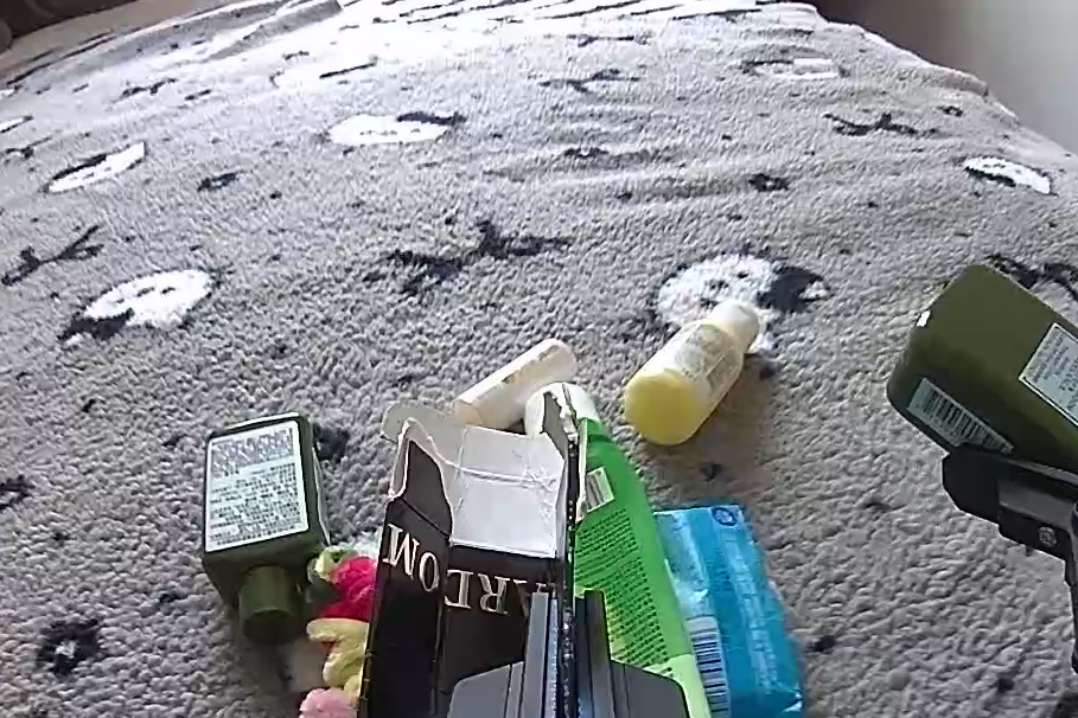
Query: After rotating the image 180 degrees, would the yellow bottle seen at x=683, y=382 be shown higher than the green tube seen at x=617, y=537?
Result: no
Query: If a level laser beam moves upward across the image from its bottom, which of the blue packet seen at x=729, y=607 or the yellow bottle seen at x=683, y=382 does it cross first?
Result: the blue packet
